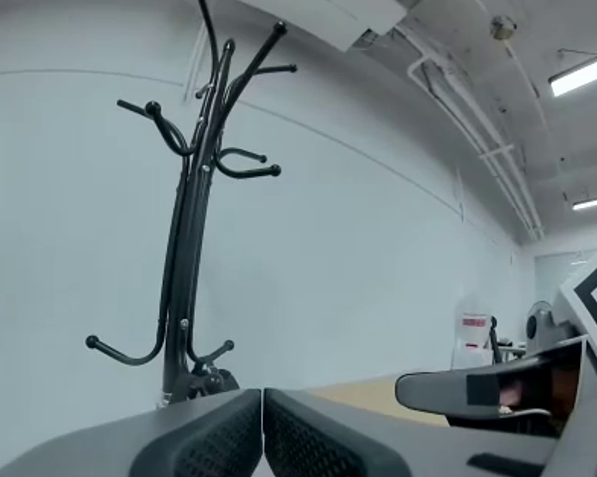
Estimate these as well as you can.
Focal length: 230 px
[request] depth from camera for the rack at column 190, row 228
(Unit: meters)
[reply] 0.334
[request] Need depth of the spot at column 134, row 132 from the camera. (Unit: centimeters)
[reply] 80.3
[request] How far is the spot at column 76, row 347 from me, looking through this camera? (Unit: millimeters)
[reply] 518
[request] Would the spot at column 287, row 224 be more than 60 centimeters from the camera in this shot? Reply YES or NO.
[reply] YES
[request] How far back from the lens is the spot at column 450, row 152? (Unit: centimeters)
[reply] 273.1
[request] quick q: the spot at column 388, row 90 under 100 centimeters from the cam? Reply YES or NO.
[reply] NO
